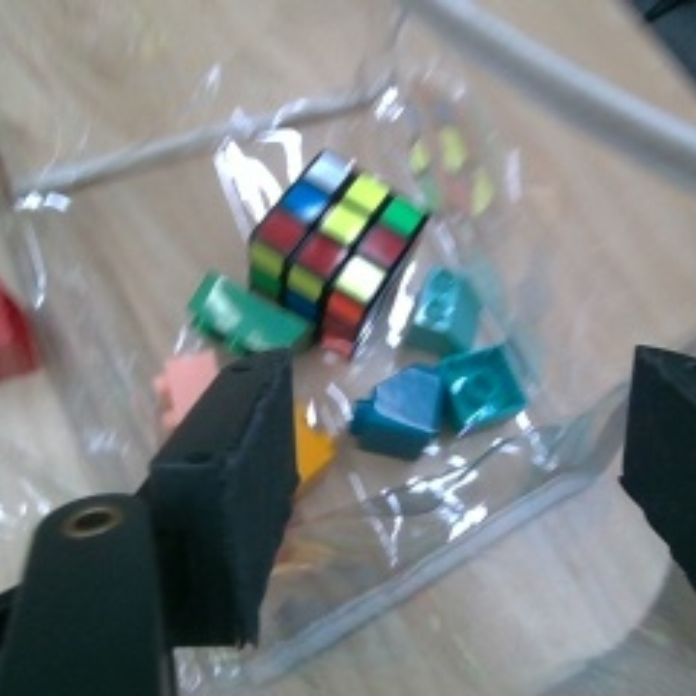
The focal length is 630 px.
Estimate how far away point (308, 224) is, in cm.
25.4
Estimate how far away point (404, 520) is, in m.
0.273
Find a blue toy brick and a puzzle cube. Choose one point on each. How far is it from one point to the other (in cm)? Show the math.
Blue toy brick: pixel (398, 416), depth ~ 25.9 cm
Puzzle cube: pixel (334, 239), depth ~ 25.4 cm
Gap across the image ~ 7.6 cm
Depth gap = 25.9 - 25.4 = 0.5 cm
Total distance = sqrt(gap across the image**2 + depth gap**2) = sqrt(7.6**2 + 0.5**2) = 7.6 cm
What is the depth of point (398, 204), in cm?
26.7
